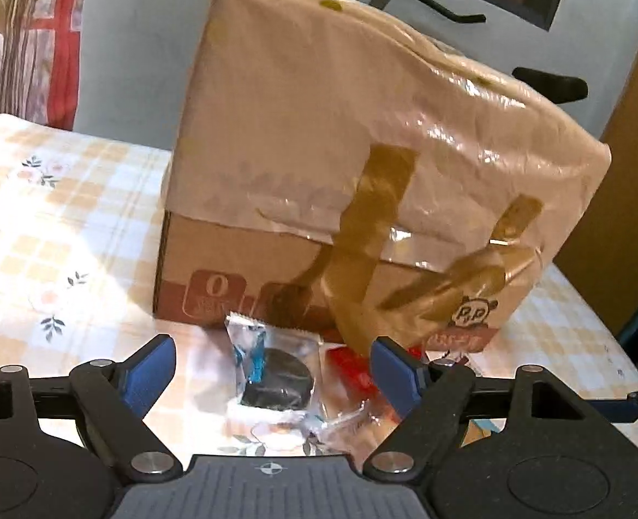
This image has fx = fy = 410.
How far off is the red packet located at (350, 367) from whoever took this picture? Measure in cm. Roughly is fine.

Close to 28 cm.

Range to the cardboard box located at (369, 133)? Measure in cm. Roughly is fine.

Around 20 cm.

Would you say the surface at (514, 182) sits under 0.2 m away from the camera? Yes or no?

no

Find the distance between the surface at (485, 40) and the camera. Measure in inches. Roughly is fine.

Somewhere near 48 in.

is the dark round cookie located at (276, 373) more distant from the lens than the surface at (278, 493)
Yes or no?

yes

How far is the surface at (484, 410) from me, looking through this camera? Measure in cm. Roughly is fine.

9 cm from the camera.

